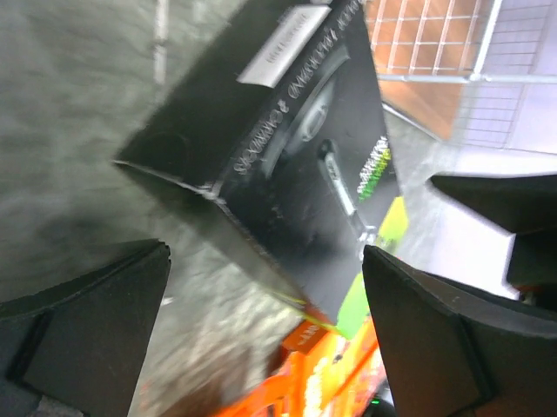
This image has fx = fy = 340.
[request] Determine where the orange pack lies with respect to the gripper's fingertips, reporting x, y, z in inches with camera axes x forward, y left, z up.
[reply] (6.0, -2.1, -5.1)
